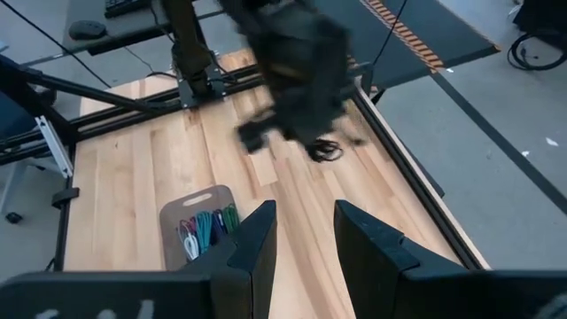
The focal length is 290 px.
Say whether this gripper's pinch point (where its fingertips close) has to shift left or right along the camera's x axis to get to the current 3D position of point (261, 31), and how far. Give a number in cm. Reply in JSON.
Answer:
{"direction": "left", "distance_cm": 2.9}

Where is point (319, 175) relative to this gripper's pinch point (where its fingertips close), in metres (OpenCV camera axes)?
(0.075, 0.012, 0.529)

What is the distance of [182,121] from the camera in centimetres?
76.9

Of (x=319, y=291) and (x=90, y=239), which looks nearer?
(x=319, y=291)

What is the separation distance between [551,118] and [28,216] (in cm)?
311.5

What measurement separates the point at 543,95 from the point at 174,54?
7.405ft

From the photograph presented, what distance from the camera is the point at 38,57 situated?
2.418m

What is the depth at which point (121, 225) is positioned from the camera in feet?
2.020

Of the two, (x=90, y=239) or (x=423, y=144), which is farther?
(x=423, y=144)

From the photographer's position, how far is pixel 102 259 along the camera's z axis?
578mm

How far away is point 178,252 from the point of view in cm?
57.3

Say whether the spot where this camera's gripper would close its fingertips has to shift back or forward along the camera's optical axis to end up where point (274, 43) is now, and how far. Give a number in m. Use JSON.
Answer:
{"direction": "forward", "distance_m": 0.169}

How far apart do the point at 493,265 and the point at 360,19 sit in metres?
2.037

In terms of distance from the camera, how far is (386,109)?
187.5 cm

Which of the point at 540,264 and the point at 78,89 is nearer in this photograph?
the point at 78,89

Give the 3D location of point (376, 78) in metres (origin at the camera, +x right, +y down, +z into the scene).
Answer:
(0.681, -0.591, 2.032)

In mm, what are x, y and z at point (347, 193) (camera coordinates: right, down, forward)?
(142, 66, 608)

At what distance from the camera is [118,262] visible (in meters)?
0.571

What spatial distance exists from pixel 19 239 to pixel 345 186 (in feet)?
6.018

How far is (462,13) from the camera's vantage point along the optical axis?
7.789 ft

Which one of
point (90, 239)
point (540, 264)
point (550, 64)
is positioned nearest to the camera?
point (90, 239)

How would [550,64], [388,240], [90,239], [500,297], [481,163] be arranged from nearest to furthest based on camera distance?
[500,297], [388,240], [90,239], [481,163], [550,64]

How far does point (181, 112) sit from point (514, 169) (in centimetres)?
174.7

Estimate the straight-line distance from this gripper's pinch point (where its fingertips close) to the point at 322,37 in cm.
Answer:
20.8

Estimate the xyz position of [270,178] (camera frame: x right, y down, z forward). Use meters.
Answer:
(-0.022, 0.037, 0.647)

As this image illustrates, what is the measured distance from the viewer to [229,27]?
2504 millimetres

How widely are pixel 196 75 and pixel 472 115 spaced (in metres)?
1.768
